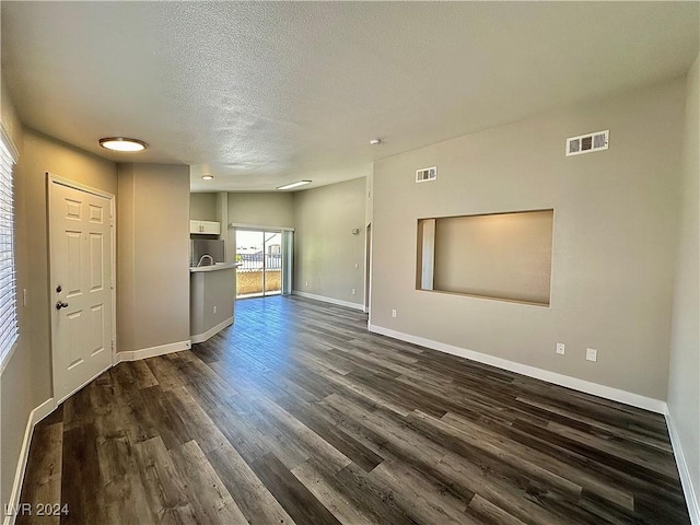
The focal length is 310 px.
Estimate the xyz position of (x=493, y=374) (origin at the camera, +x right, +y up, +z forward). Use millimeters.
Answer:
(1647, -1284, 3527)

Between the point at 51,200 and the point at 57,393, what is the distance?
70.8 inches

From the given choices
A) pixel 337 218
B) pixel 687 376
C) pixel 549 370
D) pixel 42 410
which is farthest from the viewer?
pixel 337 218

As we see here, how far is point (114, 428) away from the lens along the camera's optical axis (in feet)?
8.18

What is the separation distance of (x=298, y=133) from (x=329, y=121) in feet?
1.56

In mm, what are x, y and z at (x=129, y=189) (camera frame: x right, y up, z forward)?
(-2807, 926, 3922)

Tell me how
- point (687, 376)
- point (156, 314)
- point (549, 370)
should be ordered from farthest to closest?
1. point (156, 314)
2. point (549, 370)
3. point (687, 376)

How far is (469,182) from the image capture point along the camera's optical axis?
3902 mm

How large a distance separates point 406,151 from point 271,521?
4.35 m

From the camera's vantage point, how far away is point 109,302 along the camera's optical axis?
3.76 meters

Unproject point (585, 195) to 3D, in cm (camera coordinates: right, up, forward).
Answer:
(232, 66, 303)

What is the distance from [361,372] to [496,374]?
1539mm

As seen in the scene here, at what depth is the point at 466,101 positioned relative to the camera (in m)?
2.81

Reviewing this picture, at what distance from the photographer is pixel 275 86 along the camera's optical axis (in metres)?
2.42

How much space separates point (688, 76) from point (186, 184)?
5.30 metres

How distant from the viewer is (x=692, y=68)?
227cm

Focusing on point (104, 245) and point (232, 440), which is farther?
point (104, 245)

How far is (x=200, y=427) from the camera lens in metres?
2.51

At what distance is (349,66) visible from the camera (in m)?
2.18

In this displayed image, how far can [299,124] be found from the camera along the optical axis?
10.4 ft

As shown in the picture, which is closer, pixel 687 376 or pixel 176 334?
pixel 687 376

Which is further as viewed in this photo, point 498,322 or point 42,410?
point 498,322

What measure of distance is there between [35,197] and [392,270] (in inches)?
163
